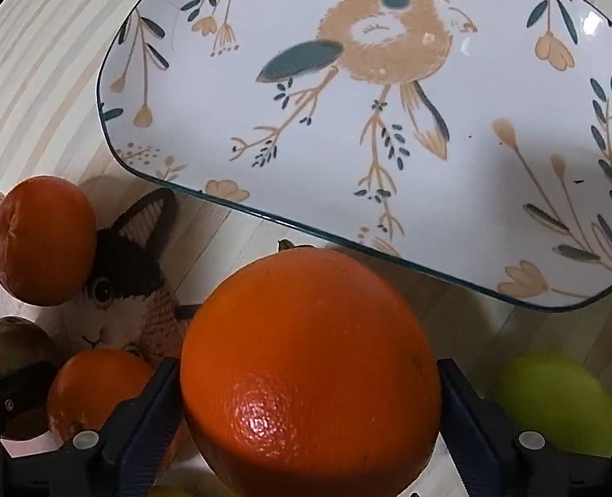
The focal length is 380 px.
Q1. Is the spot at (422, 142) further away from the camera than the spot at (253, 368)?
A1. Yes

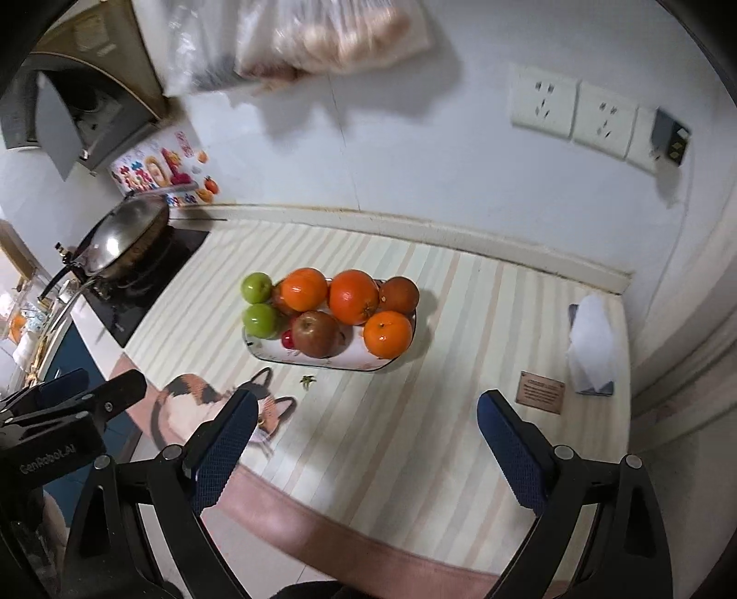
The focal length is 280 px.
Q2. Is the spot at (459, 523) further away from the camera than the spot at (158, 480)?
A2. Yes

